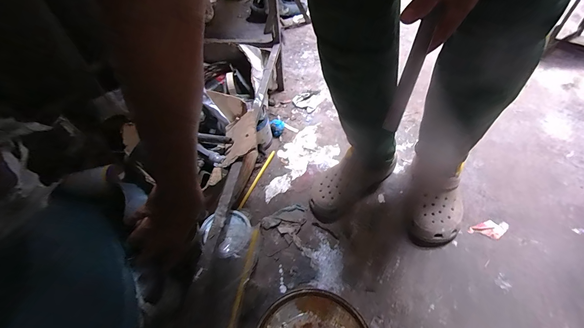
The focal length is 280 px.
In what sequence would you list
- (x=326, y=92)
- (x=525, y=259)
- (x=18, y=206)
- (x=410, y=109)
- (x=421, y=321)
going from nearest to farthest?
(x=18, y=206) < (x=421, y=321) < (x=525, y=259) < (x=410, y=109) < (x=326, y=92)

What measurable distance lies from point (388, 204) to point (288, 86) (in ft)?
1.962

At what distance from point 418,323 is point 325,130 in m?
0.576

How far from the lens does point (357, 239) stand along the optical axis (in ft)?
2.168

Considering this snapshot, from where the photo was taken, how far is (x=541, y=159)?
2.512 feet

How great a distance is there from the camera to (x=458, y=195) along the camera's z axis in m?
0.683

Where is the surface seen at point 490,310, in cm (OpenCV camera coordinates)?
(38.8, 28.6, 54.3)

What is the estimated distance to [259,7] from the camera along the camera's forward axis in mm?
1452

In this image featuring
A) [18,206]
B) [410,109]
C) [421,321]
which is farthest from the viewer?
[410,109]

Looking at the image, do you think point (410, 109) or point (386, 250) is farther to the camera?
point (410, 109)

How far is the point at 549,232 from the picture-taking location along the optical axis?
640 mm

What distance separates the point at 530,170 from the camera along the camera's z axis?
0.748 meters

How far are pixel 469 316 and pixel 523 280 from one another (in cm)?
15.1

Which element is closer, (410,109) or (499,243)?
(499,243)

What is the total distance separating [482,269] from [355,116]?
42.7cm

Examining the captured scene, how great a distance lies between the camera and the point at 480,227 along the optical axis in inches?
25.82

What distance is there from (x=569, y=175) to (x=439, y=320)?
0.545 meters

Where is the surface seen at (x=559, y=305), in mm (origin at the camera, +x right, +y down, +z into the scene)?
(520, 275, 540)

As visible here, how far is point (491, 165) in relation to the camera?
765 mm

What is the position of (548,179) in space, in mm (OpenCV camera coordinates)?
(667, 42, 724)

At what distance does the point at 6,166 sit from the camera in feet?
1.029

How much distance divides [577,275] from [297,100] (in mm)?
863

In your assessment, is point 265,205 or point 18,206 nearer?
point 18,206
